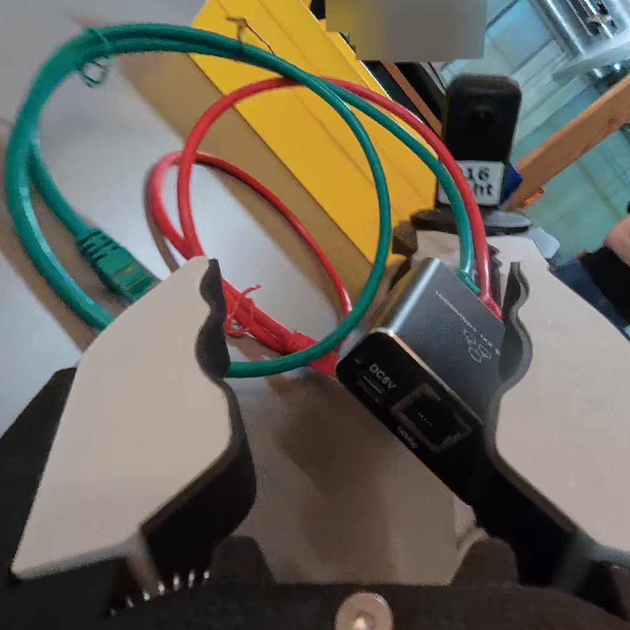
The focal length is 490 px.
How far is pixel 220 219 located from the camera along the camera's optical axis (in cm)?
28.6

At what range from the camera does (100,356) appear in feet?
0.316

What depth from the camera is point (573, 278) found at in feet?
6.994

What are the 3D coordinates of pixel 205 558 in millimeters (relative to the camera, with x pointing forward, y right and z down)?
(74, -15, 34)

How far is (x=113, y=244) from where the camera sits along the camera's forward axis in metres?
0.188

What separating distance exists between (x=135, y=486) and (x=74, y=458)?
0.46 inches

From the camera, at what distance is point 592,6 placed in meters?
4.490

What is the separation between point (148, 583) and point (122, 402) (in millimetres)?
29

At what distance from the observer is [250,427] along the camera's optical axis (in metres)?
0.198

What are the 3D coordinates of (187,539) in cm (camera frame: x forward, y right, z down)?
(7.0, -1.6, 3.0)

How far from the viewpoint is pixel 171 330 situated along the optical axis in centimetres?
10.1

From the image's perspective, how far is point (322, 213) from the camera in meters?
0.443

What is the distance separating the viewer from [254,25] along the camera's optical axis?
39.5cm

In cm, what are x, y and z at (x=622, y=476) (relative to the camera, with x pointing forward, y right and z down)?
(6.5, 4.3, 2.2)
